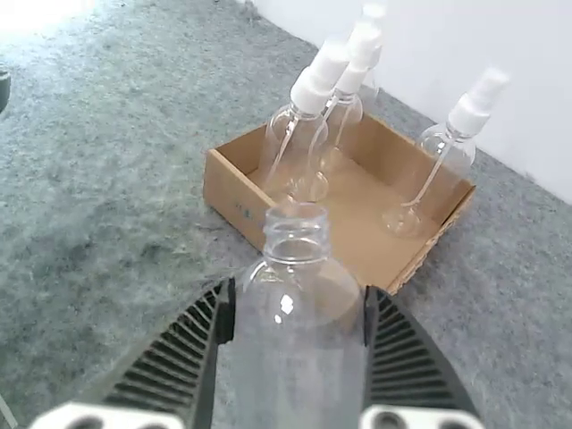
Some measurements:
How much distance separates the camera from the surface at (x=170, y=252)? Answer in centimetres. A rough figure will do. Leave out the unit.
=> 32
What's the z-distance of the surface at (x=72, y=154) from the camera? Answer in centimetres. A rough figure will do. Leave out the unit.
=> 37
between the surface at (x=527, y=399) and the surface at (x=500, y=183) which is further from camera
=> surface at (x=500, y=183)
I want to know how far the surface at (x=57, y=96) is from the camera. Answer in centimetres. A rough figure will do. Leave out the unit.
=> 41
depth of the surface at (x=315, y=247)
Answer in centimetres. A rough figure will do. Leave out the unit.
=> 13
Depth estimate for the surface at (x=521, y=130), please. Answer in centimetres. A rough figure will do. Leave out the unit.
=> 49
